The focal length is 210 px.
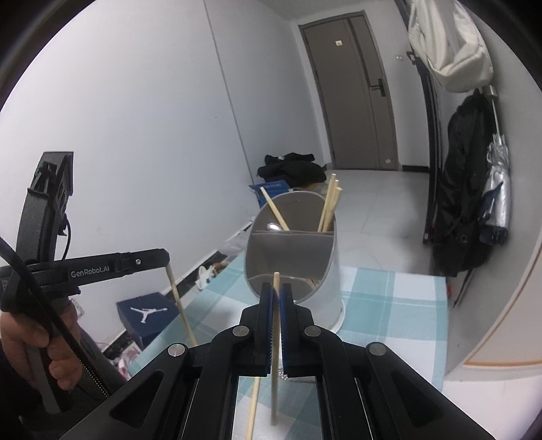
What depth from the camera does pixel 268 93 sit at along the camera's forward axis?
145.5 cm

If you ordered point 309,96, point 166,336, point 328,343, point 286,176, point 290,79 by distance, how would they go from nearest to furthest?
point 328,343 → point 166,336 → point 286,176 → point 290,79 → point 309,96

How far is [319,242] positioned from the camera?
0.732ft

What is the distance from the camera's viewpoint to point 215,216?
1.216 metres

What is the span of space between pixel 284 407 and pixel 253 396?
42mm

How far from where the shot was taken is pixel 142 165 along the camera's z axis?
0.798m

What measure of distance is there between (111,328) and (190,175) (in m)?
0.904

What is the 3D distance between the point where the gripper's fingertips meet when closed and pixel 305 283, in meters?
0.087

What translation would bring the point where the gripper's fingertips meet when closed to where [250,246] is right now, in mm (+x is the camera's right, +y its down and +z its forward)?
(-34, -22, 128)

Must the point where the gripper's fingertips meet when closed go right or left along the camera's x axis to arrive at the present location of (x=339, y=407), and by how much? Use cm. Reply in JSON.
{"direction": "right", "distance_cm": 1.6}

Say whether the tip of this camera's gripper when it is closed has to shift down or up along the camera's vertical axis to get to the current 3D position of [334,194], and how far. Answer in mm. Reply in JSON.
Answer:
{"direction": "up", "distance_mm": 76}

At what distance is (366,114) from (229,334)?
253.1 cm

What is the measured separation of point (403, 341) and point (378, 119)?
238.7 centimetres

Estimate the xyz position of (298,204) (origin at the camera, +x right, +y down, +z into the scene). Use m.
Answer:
(0.027, -0.038, 0.255)

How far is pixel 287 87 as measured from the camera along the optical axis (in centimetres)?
166.5

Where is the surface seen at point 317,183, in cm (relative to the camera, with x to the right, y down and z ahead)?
(30.1, -38.3, 151.5)

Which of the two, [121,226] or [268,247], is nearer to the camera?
[268,247]

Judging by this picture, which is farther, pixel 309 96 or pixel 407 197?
pixel 309 96

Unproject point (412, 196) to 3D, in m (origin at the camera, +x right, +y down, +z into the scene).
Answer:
(1.121, -0.323, 1.449)

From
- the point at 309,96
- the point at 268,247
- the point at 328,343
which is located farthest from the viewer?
the point at 309,96

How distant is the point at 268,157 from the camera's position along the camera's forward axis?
1.538m

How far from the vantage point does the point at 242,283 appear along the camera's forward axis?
1.320 ft

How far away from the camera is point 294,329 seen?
3.23 inches

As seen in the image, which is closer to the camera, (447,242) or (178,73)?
(447,242)

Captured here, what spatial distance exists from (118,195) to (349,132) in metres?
2.362

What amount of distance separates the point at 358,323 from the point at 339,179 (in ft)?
6.848

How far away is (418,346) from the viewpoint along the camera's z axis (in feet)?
0.647
